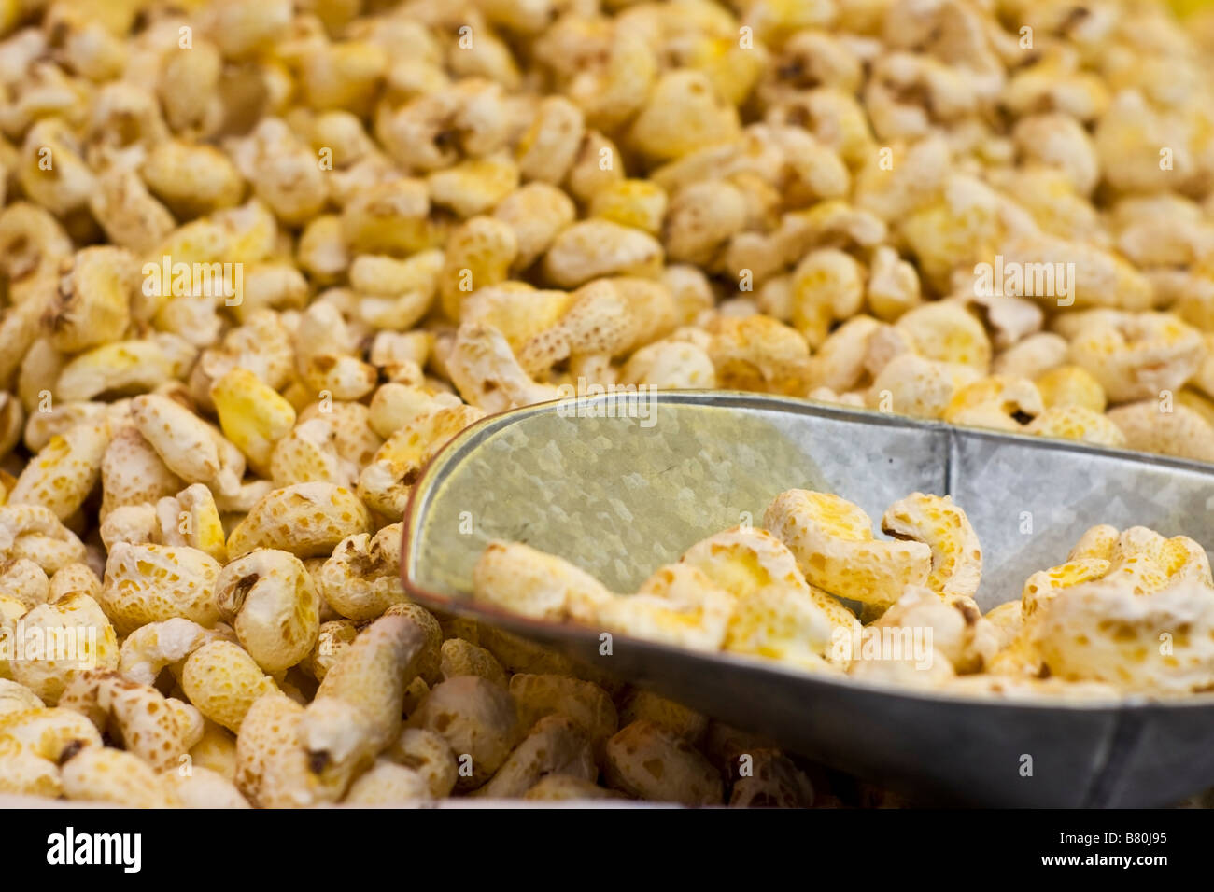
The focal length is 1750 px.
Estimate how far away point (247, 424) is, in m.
0.28
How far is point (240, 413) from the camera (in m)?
0.28
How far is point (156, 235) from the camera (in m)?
0.32
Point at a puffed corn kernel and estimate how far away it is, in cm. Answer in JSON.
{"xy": [845, 548], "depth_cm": 24.0}
